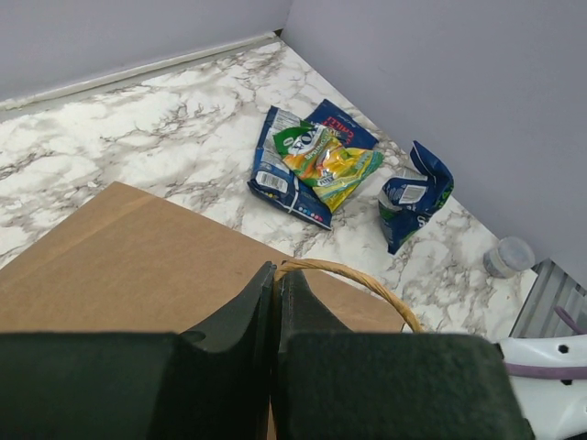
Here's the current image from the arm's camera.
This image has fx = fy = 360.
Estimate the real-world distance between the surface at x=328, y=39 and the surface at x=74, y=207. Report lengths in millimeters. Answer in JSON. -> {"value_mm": 595}
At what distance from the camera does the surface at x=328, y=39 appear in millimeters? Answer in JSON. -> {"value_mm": 756}
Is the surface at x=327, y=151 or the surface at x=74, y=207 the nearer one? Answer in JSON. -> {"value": "surface at x=74, y=207"}
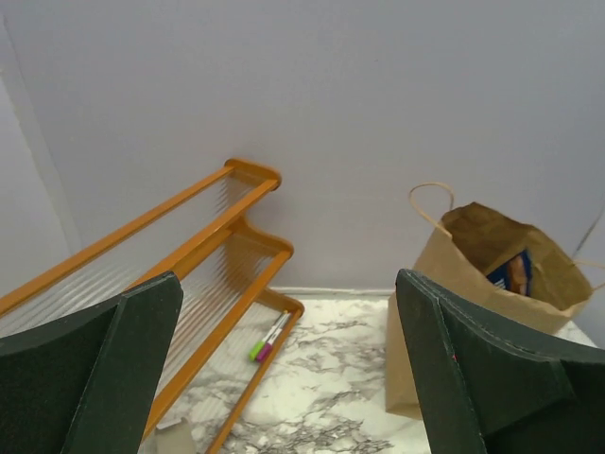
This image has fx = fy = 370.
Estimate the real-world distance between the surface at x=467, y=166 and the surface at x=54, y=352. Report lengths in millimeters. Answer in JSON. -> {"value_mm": 780}
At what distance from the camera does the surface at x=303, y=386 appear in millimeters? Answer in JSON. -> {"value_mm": 637}
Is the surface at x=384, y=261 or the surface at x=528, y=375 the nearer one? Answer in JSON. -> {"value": "surface at x=528, y=375"}
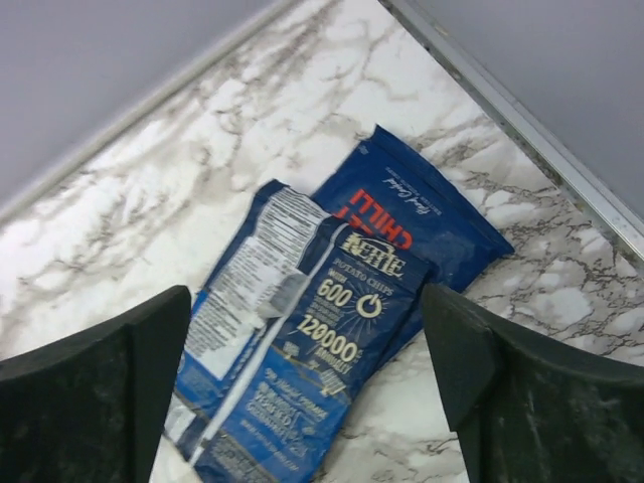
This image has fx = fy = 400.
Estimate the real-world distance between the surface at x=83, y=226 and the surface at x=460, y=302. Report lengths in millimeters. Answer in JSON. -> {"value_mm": 410}
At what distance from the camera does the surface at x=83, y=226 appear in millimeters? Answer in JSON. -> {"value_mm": 406}
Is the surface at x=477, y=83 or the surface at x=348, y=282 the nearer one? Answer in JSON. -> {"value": "surface at x=348, y=282"}
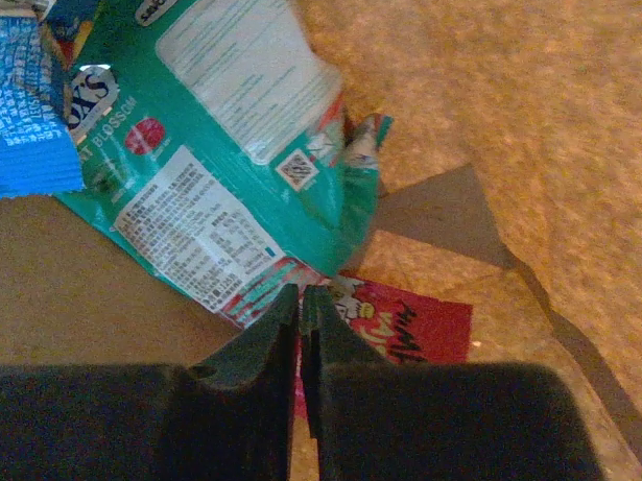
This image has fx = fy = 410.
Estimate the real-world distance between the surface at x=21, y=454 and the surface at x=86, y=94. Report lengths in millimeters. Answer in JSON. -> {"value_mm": 173}
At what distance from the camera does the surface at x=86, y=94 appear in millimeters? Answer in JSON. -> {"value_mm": 167}
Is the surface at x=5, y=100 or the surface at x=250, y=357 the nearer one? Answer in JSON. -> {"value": "surface at x=250, y=357"}
